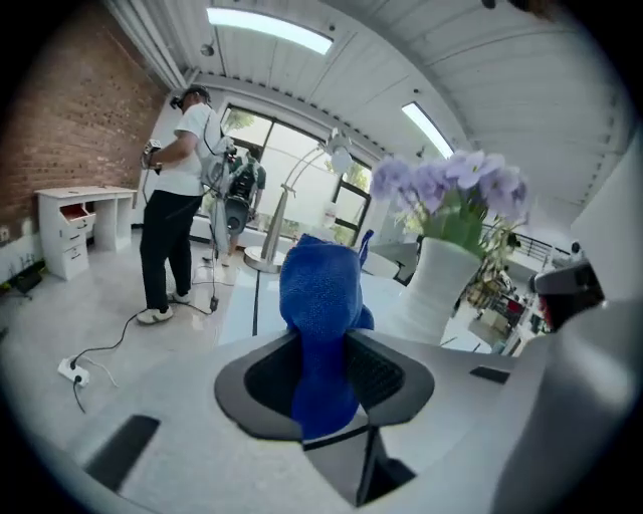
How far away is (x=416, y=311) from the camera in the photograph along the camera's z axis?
13.2cm

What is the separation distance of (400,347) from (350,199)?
3556mm

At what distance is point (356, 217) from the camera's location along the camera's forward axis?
3.513 m

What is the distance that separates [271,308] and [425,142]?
330.5 centimetres

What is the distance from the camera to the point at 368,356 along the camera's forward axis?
0.080m

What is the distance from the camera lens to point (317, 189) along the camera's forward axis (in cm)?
303.3

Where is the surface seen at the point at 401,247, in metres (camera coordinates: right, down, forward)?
(1.849, -0.188, 3.257)

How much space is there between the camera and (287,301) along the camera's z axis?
10.7cm

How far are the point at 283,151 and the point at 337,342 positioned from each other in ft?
10.821

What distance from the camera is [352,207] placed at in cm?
339.6

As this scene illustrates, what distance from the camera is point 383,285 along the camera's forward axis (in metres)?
0.685

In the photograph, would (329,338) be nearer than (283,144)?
Yes

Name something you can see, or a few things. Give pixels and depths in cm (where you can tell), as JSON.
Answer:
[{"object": "blue cloth", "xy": [323, 322], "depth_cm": 10.1}, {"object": "brick wall", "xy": [71, 109]}]

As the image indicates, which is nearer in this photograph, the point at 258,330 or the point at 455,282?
the point at 455,282

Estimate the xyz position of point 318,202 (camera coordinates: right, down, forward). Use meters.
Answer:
(-0.045, -1.141, 3.131)

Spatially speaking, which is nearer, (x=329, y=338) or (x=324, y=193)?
(x=329, y=338)

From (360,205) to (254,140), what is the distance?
2632mm

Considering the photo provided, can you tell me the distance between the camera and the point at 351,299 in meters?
0.106
